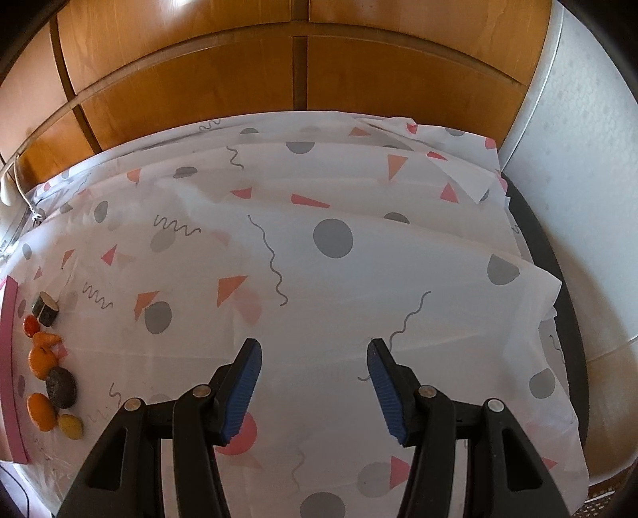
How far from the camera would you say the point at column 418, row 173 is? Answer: 0.235 m
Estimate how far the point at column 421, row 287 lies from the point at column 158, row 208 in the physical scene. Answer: 0.277 m
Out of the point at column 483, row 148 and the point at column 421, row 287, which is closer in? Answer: the point at column 421, row 287
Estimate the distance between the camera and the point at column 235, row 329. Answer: 0.174 m
